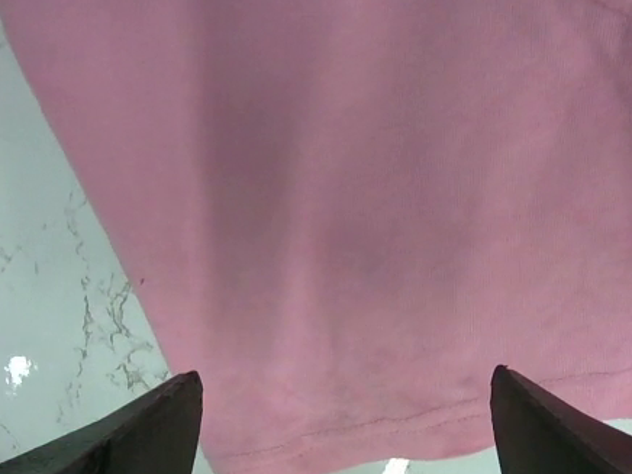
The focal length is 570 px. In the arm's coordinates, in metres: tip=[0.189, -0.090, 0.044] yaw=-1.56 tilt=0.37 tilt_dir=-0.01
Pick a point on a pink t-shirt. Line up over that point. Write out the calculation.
Pink t-shirt: at (376, 183)
Where the gripper would land: (343, 315)
Gap right in the picture: about 0.010 m
Gap up in the picture: about 0.043 m
Picture right, in the arm's axes = (cos(yaw), sin(yaw)) = (cos(-1.56), sin(-1.56)) = (0.011, -1.000)
Picture up, in the arm's axes = (-sin(yaw), cos(yaw)) = (1.000, 0.011)
Move = gap right * picture right + gap up * picture up = 0.010 * (0.011, -1.000) + 0.043 * (1.000, 0.011) = (0.043, -0.010) m
New position = tip + move = (0.189, -0.090) + (0.043, -0.010) = (0.232, -0.100) m
Length of the move = sqrt(0.043^2 + (-0.010)^2) = 0.044 m
Lined up before the move (within 0.02 m)? 0.044 >= 0.02, so no
